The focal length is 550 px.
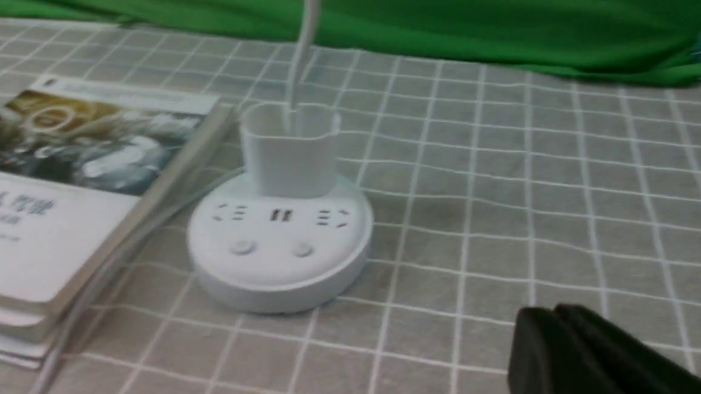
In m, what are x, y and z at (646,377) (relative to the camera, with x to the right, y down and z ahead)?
(0.048, 0.030, 0.091)

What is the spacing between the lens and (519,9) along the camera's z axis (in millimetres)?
601

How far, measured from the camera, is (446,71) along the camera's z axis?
622mm

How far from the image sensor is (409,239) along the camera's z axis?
1.424 ft

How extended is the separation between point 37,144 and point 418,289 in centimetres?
32.9

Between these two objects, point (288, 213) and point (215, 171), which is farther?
point (215, 171)

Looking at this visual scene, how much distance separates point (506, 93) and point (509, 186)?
0.151 metres

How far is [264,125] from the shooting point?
40.5 centimetres

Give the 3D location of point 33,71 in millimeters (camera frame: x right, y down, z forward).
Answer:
(-343, -136, 591)

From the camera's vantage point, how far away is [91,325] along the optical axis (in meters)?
0.364

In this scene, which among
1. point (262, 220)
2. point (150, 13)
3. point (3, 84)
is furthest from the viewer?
point (150, 13)

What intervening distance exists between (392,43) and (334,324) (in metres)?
0.384

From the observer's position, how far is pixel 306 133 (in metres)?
0.405

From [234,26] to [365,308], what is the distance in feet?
1.418

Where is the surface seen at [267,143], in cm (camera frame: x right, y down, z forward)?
(-5.9, -3.8, 38.9)

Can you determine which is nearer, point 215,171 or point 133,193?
point 133,193

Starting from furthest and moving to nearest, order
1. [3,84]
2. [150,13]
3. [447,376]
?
[150,13] → [3,84] → [447,376]

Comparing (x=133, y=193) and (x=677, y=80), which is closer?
(x=133, y=193)

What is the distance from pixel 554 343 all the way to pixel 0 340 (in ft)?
1.180

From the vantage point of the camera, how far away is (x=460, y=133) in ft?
1.766

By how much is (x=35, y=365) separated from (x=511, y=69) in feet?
1.761

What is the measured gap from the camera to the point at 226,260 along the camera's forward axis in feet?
1.227

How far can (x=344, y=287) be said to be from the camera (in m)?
0.390
